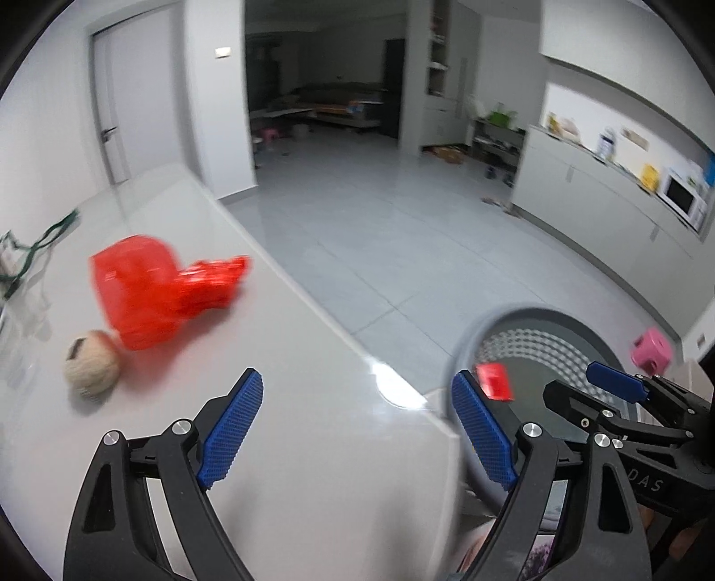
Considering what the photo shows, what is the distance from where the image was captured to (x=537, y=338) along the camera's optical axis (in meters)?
0.309

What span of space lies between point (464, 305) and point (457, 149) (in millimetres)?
3120

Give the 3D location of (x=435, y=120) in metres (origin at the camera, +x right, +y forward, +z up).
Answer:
(0.981, 2.831, 2.255)

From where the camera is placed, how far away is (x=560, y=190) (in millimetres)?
1582

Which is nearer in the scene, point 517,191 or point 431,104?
point 517,191

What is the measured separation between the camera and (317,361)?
20.5cm

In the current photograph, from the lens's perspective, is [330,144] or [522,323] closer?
[522,323]

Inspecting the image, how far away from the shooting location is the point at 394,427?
0.170 m

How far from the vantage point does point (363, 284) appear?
1.359 metres

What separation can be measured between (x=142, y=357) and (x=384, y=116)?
14.808ft

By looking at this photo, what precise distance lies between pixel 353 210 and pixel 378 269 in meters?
0.670

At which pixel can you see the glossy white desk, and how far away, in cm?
(313,380), 19.3 cm

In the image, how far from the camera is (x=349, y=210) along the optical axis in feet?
6.226

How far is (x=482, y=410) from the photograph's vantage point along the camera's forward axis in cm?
8.2

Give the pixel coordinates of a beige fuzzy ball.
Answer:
(92, 369)

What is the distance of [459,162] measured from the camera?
9.832 ft

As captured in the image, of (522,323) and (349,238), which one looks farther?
(349,238)

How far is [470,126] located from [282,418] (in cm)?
423.1

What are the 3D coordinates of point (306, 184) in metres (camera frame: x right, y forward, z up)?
(-0.453, 2.259, 1.023)

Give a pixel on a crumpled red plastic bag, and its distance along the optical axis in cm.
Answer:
(157,291), 16.3 cm
